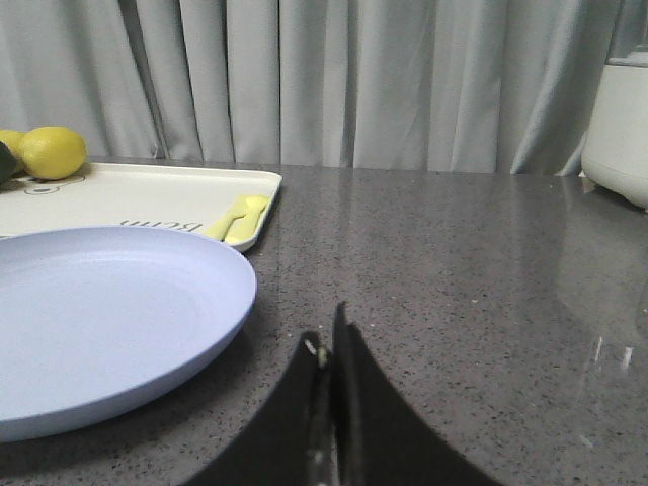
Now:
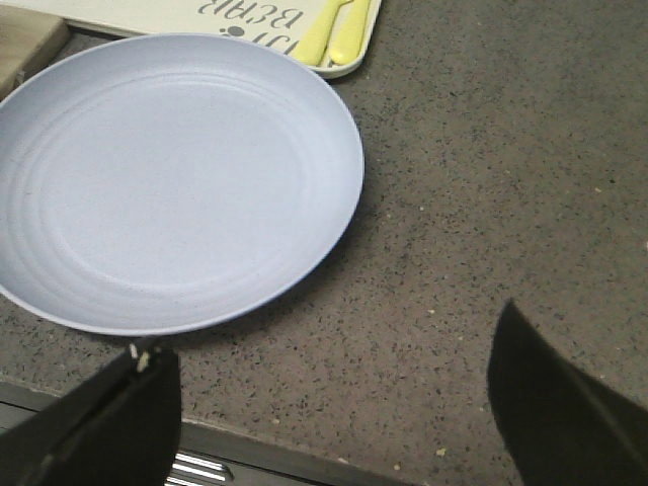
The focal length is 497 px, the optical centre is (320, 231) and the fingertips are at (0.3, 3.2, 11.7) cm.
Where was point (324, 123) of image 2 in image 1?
[221, 271]
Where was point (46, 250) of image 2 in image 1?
out of view
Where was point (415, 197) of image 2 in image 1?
[313, 321]
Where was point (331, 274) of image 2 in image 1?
[232, 384]
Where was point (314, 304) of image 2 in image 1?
[213, 410]
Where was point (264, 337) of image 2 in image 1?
[154, 446]
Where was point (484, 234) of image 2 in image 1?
[382, 338]
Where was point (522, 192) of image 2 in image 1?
[410, 308]
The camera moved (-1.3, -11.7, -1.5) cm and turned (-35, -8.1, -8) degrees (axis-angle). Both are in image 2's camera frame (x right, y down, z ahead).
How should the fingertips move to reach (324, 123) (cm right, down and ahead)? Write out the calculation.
Match in image 1: (221, 271)
Lens distortion: small
Corrected for the turn = (221, 271) rotated by (35, 8.1, 8) degrees = (303, -70)
Disparity in y = -70 − 123 = -193 px
Pixels from centre = -70 − 231 = -301 px
Depth = (focal length × move down − pixels from centre × move ahead) ÷ disparity = (497 × (-11.7) − (-301) × (-1.5)) ÷ (-193) = (-5814.9 − 451.5) ÷ (-193) = -6266.4 ÷ (-193) = 32.5 cm
Right of the camera = (x − centre x) × depth ÷ focal length = (324 − 320) × 32.5 ÷ 497 = 0.3 cm
Down from the camera = (y − centre y) × depth ÷ focal length = (123 − 231) × 32.5 ÷ 497 = -7.1 cm
From the fingertips = (right, down, depth) − fingertips = (0.3, -7.1, 32.5) − (0.3, 3.2, 11.7) = (0.0, -10.3, 20.8) cm
If I closed now, would that point be between the fingertips? no
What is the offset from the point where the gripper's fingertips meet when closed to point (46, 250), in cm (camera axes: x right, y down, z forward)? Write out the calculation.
Match in image 1: out of view, so can't triangulate
Depth ≈ 28.4 cm
Right of the camera ≈ -15.5 cm
Down from the camera ≈ 1.1 cm
From the fingertips = (right, down, depth) − fingertips = (-15.5, 1.1, 28.4) − (0.3, 3.2, 11.7) = (-15.8, -2.1, 16.7) cm
If I closed now, would that point be between the fingertips? no
